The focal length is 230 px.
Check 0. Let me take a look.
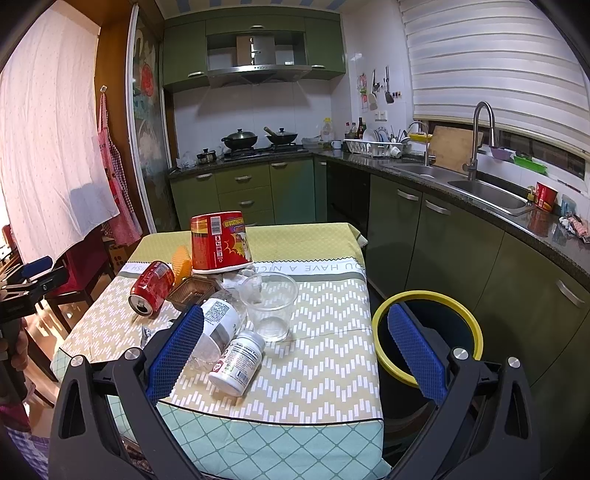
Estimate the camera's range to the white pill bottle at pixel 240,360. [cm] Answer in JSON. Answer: {"estimate_cm": 23.7}
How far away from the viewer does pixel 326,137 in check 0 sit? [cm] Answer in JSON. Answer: {"estimate_cm": 235.3}
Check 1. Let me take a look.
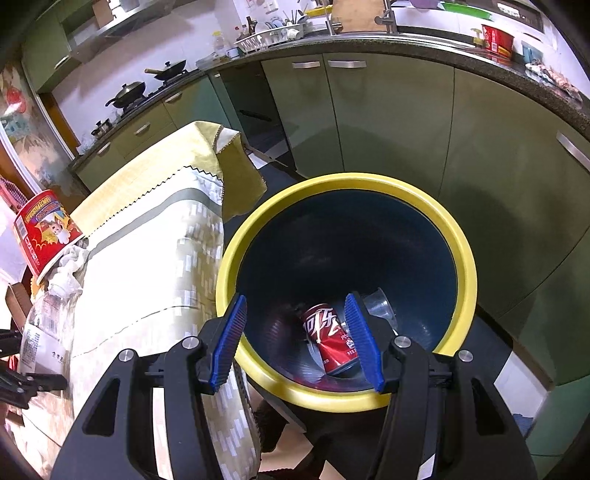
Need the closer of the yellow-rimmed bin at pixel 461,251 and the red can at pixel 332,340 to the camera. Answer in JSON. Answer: {"estimate": "yellow-rimmed bin"}
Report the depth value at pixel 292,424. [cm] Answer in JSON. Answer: {"estimate_cm": 52.8}
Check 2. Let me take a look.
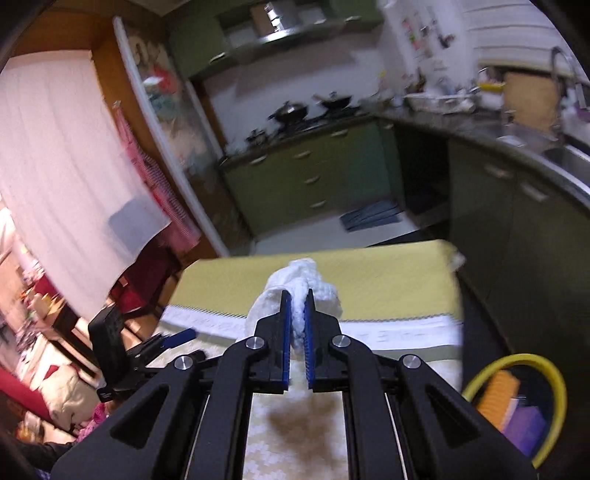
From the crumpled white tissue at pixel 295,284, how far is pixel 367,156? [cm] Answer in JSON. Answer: {"estimate_cm": 175.7}
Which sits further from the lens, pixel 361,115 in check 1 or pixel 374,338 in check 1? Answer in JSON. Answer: {"estimate": "pixel 361,115 in check 1"}
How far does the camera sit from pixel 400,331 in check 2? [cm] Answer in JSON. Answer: {"estimate_cm": 28.9}
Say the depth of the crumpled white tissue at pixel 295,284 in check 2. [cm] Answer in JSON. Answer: {"estimate_cm": 13.7}
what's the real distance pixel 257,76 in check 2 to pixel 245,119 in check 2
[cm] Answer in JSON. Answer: {"estimate_cm": 45.0}
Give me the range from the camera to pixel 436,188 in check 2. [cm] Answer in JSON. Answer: {"estimate_cm": 100.9}
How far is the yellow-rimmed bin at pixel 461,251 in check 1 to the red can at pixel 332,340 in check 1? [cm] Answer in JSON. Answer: {"estimate_cm": 22.5}
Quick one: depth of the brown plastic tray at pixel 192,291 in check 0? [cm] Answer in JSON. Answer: {"estimate_cm": 36.3}
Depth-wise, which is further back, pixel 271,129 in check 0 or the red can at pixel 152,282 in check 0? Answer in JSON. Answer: {"estimate": "pixel 271,129 in check 0"}
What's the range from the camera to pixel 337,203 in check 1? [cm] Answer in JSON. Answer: {"estimate_cm": 25.9}
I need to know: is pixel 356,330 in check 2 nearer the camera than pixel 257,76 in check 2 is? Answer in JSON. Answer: {"estimate": true}
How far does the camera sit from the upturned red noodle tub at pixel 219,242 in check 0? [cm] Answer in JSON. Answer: {"estimate_cm": 39.5}
